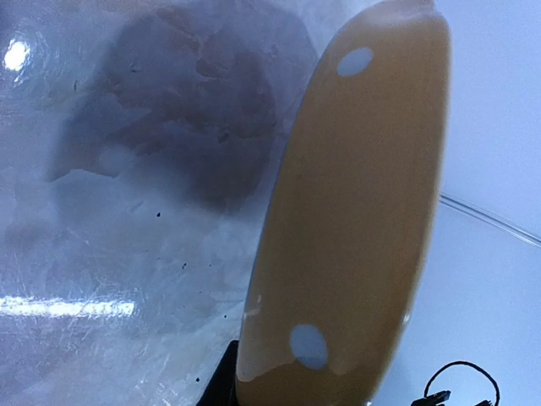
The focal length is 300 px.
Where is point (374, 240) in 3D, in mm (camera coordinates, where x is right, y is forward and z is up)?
(19, 53, -7)

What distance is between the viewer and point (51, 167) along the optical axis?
79 millimetres

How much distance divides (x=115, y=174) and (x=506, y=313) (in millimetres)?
1072

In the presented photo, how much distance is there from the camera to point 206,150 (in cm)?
13.5

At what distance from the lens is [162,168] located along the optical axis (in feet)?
0.39

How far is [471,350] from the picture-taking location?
725 millimetres

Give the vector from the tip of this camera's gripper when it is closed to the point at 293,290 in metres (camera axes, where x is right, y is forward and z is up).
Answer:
(0.003, -0.033, 0.033)

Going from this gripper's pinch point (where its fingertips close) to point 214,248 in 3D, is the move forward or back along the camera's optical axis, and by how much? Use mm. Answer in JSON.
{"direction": "forward", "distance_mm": 74}

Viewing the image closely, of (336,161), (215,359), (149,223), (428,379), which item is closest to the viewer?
(336,161)

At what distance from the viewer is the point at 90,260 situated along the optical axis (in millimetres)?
104

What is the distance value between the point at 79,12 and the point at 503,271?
108.7cm

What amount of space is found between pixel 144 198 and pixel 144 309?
2.48 inches

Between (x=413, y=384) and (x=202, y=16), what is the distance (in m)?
1.07

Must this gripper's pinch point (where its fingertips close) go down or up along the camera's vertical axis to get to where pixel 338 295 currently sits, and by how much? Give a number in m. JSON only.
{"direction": "up", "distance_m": 0.033}

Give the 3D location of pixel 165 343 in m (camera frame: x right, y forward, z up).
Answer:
(-0.066, 0.164, -0.087)

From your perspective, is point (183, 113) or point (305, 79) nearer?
point (183, 113)

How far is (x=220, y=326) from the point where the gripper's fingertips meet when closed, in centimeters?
12.9

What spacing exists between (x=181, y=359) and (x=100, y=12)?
20.6 centimetres

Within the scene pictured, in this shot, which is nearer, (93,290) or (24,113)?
(24,113)

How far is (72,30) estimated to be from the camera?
0.218ft

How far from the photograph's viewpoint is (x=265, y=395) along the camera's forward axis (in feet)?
0.20

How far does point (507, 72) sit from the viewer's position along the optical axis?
0.898 ft

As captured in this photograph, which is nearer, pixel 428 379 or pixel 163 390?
pixel 163 390

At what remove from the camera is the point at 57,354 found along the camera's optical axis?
0.330ft

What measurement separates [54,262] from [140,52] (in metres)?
0.08

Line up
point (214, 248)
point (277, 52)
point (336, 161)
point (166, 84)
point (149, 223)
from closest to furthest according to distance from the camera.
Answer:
point (336, 161) < point (166, 84) < point (149, 223) < point (277, 52) < point (214, 248)

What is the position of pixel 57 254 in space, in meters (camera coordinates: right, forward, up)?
(-0.080, 0.091, -0.019)
